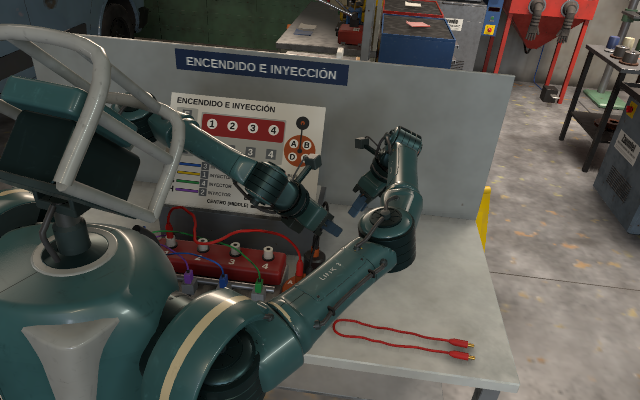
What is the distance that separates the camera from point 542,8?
454.3 cm

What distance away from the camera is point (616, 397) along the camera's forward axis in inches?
77.39

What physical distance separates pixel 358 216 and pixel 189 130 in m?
0.770

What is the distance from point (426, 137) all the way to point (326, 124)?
0.976ft

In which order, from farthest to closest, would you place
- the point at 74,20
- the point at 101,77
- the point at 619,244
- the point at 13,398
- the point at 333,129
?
1. the point at 74,20
2. the point at 619,244
3. the point at 333,129
4. the point at 13,398
5. the point at 101,77

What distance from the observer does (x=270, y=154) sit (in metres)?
1.294

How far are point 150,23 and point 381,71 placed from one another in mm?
5689

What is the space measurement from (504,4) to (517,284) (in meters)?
3.436

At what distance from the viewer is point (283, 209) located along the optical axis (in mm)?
853

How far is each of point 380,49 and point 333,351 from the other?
94.95 inches

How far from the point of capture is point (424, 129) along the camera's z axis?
1413mm

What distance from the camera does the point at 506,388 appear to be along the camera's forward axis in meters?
1.025

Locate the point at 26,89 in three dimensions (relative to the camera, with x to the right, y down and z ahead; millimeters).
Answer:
(-315, -119, 520)

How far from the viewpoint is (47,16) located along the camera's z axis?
3.842m

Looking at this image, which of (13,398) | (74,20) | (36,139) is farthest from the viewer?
(74,20)

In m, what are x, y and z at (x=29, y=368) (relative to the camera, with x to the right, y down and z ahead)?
(-0.332, 0.193, 0.554)

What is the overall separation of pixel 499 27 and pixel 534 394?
4.542 metres

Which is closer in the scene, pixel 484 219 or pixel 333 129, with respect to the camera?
pixel 333 129

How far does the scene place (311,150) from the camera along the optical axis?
128.6 cm

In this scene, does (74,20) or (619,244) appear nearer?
(619,244)

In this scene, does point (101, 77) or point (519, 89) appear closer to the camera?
point (101, 77)

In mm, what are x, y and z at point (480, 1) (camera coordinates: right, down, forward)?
(1553, -1920, 4685)

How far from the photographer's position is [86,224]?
67.3cm
